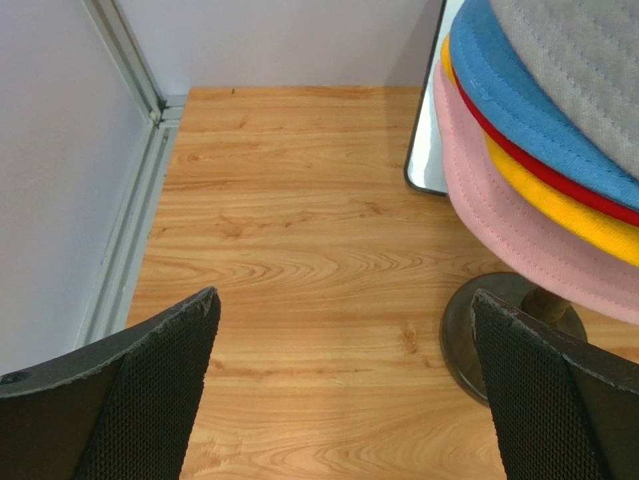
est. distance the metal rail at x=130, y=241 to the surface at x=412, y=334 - 40 cm
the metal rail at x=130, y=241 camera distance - 61 cm
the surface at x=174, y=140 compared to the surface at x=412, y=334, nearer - the surface at x=412, y=334
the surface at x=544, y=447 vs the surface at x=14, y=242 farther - the surface at x=14, y=242
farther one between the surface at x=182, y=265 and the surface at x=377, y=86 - the surface at x=377, y=86
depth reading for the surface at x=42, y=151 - 51 cm
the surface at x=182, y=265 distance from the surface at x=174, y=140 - 23 cm
